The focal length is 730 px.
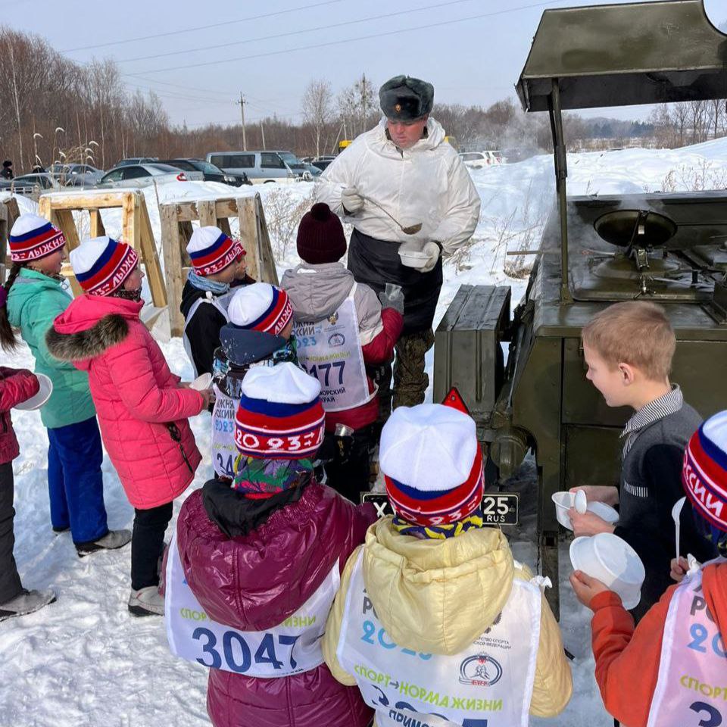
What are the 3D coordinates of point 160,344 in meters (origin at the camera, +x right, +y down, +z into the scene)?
(-1.97, -0.19, 7.12)

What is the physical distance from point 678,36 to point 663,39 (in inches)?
2.2

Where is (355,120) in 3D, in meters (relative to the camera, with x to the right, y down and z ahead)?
(-0.43, -13.14, 39.66)

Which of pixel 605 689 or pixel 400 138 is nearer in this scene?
pixel 605 689

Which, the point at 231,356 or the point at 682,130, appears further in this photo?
the point at 682,130

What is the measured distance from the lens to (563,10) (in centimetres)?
288

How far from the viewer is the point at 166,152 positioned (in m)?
39.0

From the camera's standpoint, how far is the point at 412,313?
432cm

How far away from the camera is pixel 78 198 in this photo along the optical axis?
7133mm

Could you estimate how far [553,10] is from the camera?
287 cm

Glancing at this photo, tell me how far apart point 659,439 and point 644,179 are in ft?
40.5

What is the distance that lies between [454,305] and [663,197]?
5.89ft

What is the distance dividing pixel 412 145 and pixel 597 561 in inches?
113

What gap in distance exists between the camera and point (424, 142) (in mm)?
4074

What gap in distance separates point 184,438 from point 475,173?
43.9 feet

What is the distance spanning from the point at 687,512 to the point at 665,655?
23.4 inches

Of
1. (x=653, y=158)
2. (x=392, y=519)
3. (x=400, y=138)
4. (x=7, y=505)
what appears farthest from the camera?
(x=653, y=158)

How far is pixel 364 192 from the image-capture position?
419 centimetres

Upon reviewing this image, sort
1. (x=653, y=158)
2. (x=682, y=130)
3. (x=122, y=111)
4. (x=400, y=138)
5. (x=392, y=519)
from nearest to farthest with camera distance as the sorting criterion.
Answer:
(x=392, y=519), (x=400, y=138), (x=682, y=130), (x=653, y=158), (x=122, y=111)

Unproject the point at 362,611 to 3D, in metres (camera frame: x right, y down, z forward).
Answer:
(0.00, 0.59, 1.74)

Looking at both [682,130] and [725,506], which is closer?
[725,506]

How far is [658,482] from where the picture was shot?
6.56ft

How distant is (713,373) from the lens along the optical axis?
8.44 ft
